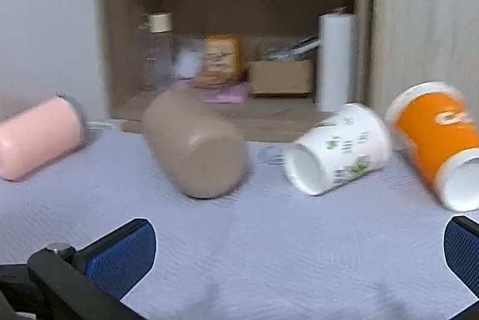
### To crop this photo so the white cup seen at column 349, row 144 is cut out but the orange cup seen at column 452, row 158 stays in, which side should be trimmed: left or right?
left

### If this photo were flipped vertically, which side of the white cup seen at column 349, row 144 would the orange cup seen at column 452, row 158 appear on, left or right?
right

